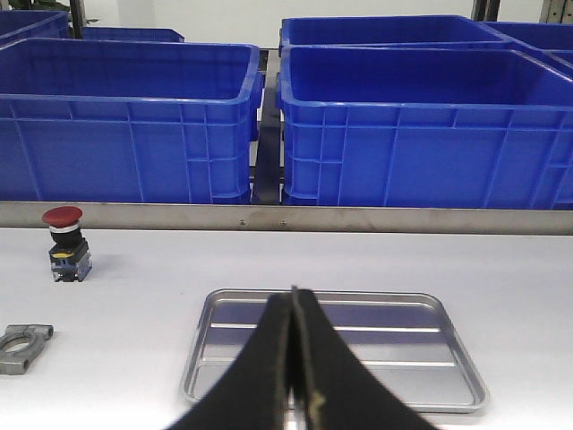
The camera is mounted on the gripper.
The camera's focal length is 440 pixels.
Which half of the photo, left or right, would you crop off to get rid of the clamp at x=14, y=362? Left
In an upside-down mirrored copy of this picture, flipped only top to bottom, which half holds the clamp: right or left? Left
